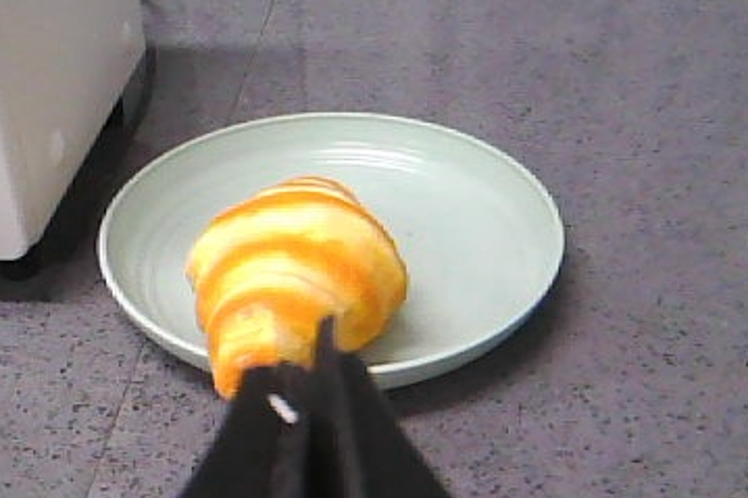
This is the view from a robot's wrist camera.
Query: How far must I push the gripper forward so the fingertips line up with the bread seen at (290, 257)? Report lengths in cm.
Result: ~22.5 cm
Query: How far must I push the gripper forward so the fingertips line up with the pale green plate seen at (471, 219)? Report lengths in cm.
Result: ~33.0 cm
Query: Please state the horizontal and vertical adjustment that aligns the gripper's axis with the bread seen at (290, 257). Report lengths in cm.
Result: left by 0.4 cm, then down by 8.7 cm
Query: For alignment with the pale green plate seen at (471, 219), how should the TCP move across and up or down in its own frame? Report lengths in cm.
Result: right by 7.8 cm, then down by 11.9 cm
